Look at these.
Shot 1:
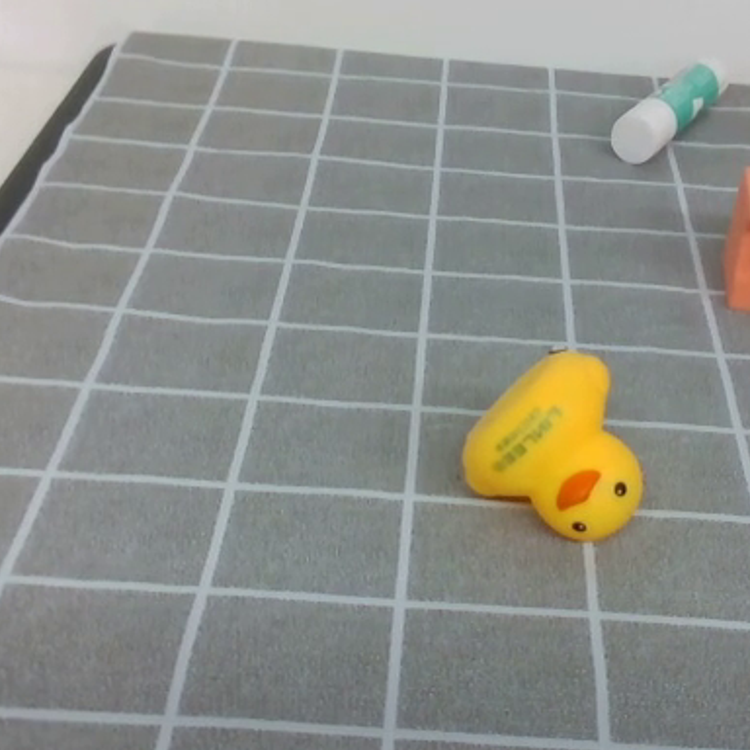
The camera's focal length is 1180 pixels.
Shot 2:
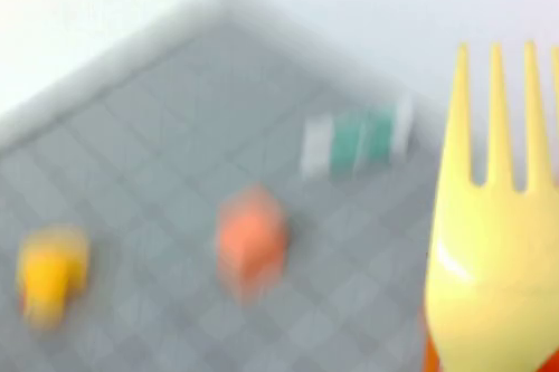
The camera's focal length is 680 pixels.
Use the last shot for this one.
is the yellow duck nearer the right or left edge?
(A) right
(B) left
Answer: (B)
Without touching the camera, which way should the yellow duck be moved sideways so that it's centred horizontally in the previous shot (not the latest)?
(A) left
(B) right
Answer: (A)
